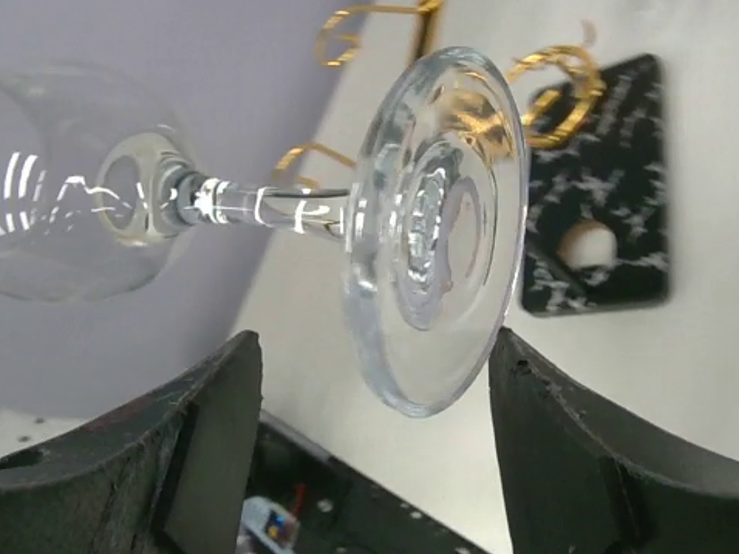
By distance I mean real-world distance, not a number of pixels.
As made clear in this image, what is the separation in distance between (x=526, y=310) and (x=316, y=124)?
59.0cm

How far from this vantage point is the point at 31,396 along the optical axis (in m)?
0.826

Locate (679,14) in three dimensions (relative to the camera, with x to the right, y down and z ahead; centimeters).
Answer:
(31.7, -26.8, 59.8)

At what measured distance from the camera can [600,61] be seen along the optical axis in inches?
25.36

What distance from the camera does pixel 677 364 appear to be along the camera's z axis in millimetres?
488

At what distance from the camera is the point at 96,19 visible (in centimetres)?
78.6

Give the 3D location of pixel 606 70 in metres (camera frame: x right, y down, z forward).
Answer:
(0.248, -0.215, 0.616)

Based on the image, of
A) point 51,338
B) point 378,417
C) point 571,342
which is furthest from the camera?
point 51,338

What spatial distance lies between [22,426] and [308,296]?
38.2 centimetres

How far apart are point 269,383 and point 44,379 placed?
304 mm

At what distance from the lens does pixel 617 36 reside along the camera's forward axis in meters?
0.640

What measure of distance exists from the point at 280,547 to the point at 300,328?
0.271 meters

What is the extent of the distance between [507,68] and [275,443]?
532 mm

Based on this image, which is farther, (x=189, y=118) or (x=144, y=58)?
(x=189, y=118)

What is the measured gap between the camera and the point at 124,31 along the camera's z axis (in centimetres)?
81.1

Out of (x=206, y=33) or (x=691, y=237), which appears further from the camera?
(x=206, y=33)

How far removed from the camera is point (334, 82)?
1.009 meters

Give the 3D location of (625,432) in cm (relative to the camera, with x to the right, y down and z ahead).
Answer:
(3.6, 2.2, 8.5)

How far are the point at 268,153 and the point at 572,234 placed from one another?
57.1 cm

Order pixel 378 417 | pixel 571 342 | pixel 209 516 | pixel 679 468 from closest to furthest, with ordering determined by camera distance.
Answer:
1. pixel 679 468
2. pixel 209 516
3. pixel 571 342
4. pixel 378 417

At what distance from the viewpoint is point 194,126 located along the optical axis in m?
0.900

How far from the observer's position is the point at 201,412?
9.8cm

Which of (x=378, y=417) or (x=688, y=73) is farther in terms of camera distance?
(x=378, y=417)
